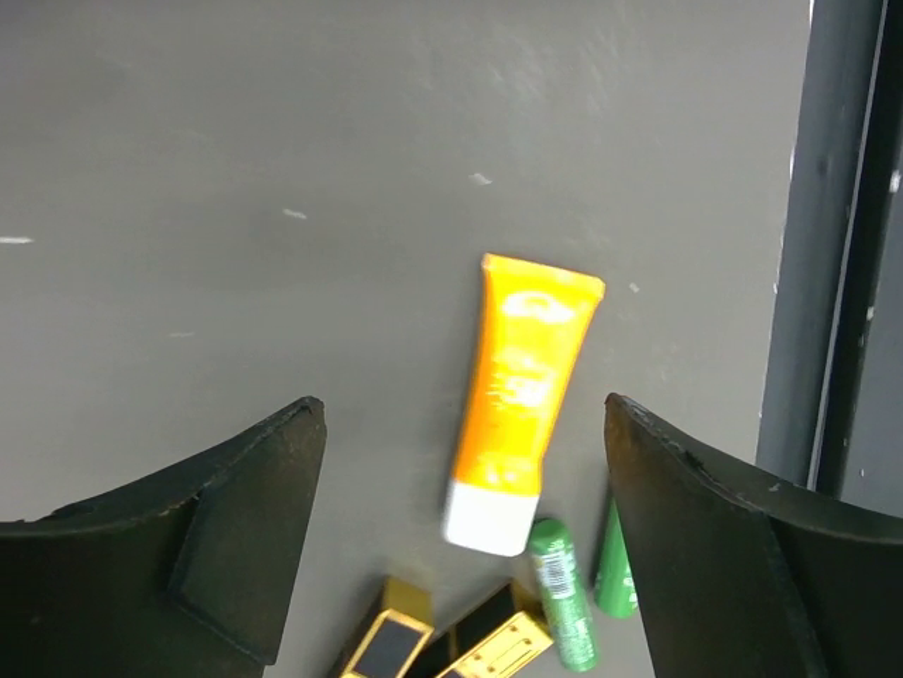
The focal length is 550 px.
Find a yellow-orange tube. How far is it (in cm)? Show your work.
Location: (518, 391)
Edge pixels: (482, 551), (546, 266)
Size in the image = sqrt((546 - 482)**2 + (551 - 266)**2) = 292 px
Real size ~ 11.7 cm
Distance from the camera = focal length * real size / size in the image = 550 * 11.7 / 292 = 22.0 cm
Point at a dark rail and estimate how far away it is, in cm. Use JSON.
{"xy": [833, 240], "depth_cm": 22.6}
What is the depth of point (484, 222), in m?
0.213
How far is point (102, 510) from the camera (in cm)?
7.5
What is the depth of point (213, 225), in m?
0.208
